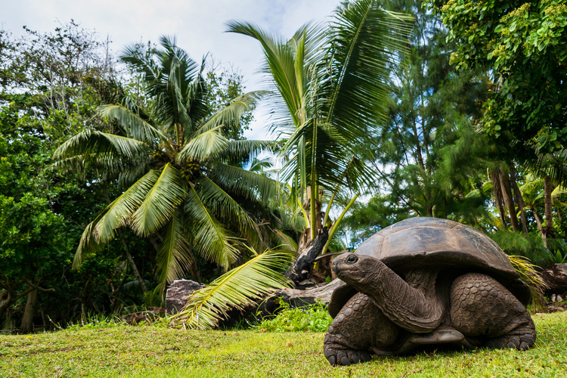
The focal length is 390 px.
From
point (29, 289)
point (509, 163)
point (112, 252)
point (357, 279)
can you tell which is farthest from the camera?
point (112, 252)

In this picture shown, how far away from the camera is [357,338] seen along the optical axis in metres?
2.71

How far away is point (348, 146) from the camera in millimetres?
7125

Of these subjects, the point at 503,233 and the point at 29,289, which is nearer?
the point at 503,233

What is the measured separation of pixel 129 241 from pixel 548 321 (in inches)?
414

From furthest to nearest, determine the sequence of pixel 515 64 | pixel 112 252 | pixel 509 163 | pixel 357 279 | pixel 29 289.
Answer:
pixel 112 252 → pixel 29 289 → pixel 509 163 → pixel 515 64 → pixel 357 279

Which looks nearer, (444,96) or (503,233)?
(503,233)

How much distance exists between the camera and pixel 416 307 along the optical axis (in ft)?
8.02

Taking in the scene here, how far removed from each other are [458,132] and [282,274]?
15.3 feet

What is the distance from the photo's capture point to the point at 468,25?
5363 millimetres

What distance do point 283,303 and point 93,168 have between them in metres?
7.42

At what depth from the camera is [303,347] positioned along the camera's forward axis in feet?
12.3

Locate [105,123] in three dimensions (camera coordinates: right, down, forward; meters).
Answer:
(-5.55, -2.04, 12.14)

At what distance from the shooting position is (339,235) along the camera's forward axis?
11.2 metres

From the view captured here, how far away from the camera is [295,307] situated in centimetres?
638

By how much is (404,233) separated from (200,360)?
200 centimetres

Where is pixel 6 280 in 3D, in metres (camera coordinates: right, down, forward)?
(-6.15, 2.02, 8.64)

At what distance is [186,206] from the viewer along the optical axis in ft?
34.2

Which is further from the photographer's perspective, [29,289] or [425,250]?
[29,289]

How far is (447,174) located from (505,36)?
3.83 metres

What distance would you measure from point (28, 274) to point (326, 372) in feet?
30.4

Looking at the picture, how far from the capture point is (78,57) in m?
13.6

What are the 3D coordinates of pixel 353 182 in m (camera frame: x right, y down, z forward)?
(1.36, -0.13, 7.57)
